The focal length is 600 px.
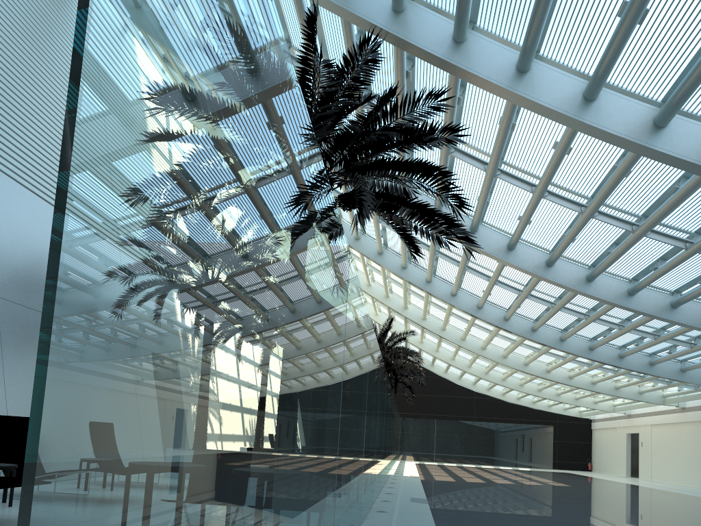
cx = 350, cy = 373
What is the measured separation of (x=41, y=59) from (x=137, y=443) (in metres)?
15.5

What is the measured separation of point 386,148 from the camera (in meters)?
7.46

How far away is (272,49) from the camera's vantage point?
2.17m

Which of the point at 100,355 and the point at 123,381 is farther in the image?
the point at 123,381

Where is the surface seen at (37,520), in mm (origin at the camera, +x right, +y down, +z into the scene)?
(-478, 224, 910)

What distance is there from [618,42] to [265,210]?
6.40 metres

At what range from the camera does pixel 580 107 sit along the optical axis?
7.81 m

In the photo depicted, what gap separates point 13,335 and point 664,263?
1250cm

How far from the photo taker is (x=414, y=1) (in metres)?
8.33

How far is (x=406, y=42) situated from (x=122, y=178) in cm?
830

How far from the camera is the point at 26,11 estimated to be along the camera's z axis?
1304 centimetres

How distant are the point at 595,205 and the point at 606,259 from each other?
90.4 inches

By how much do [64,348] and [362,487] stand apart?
22.5 ft

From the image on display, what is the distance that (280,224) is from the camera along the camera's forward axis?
7.93ft

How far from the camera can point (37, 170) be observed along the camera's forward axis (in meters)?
12.4

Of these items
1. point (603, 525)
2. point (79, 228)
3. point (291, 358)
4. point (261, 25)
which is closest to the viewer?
point (79, 228)

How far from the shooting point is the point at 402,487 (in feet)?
48.5

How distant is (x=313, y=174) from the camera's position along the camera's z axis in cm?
312

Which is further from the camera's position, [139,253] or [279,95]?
[279,95]

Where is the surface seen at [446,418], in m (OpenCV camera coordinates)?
(6.13, 2.85, 38.06)

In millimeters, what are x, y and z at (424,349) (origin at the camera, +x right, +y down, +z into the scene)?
(3955, -1315, 32074)

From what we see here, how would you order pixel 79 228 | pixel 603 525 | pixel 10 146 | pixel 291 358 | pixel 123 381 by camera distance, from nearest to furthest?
pixel 79 228 → pixel 123 381 → pixel 291 358 → pixel 603 525 → pixel 10 146

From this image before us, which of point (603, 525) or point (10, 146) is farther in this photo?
point (10, 146)
